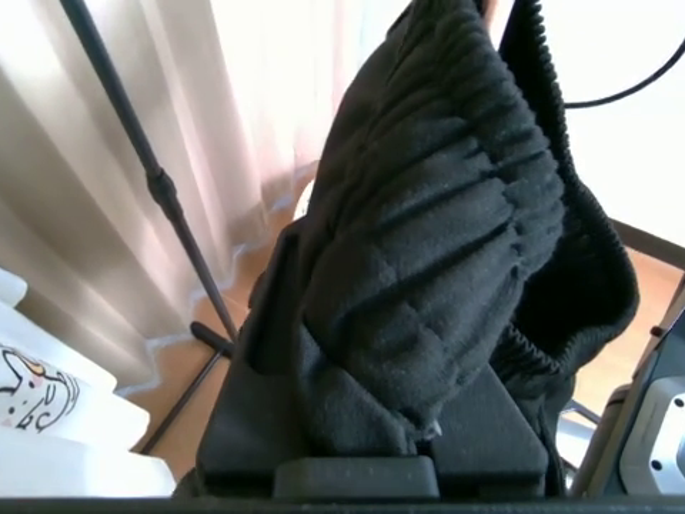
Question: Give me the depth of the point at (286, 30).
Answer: Approximately 43.8 inches.

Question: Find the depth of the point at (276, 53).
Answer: Estimated at 44.1 inches.

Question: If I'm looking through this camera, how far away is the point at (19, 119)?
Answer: 23.6 inches, roughly.

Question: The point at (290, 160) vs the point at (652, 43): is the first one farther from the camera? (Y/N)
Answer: Y

